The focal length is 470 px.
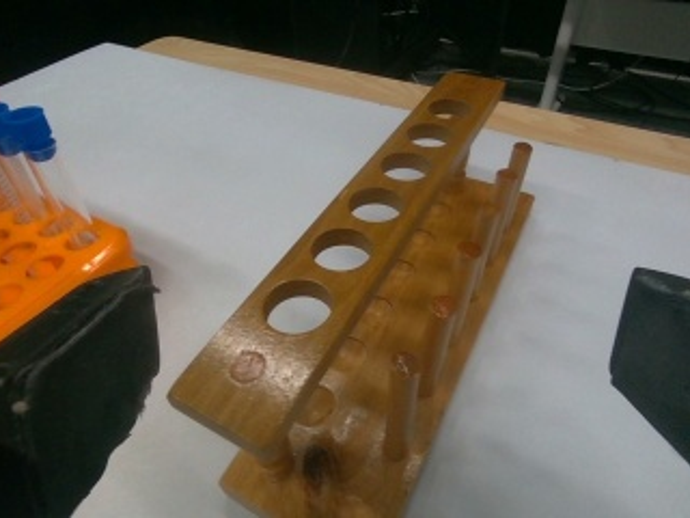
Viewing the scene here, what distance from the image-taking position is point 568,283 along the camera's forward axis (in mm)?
269

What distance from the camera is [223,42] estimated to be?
1528 millimetres

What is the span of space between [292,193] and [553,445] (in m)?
0.228

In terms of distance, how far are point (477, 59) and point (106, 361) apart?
6.189 ft

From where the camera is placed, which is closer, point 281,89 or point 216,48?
point 281,89

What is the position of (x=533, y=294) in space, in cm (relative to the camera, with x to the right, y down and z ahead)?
(10.5, 2.0, 26.3)

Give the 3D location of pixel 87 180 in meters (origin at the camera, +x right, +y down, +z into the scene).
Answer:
(-0.204, -0.062, 0.365)

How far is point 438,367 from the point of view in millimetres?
186

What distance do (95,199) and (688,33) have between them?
1.626 m

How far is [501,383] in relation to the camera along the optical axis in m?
0.224

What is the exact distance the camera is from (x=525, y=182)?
34.1cm

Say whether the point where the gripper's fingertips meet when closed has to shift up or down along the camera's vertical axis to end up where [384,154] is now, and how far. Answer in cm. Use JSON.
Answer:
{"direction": "up", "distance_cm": 5.6}

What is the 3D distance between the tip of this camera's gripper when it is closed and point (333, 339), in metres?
0.035

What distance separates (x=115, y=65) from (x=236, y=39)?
1.127 m

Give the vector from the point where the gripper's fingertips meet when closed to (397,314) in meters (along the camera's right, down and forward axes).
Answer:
(0.020, 0.019, 0.125)

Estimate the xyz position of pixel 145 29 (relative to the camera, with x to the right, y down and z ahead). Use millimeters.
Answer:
(-597, -686, 1378)

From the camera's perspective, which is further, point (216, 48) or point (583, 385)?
point (216, 48)

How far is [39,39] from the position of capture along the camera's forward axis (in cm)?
107.5

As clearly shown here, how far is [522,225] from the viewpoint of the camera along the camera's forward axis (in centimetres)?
28.4

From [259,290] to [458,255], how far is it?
78 millimetres

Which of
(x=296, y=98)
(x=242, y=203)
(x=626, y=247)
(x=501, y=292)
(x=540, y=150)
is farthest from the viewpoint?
(x=296, y=98)

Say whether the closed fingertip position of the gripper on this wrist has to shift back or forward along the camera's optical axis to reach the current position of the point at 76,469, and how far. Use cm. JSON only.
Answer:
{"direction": "back", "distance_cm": 4.9}

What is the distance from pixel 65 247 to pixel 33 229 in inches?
1.07

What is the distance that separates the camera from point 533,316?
25.2cm

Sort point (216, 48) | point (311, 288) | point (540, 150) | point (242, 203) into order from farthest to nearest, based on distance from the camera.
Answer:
point (216, 48)
point (540, 150)
point (242, 203)
point (311, 288)

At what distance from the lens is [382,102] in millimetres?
482

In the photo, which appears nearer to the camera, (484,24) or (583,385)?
(583,385)
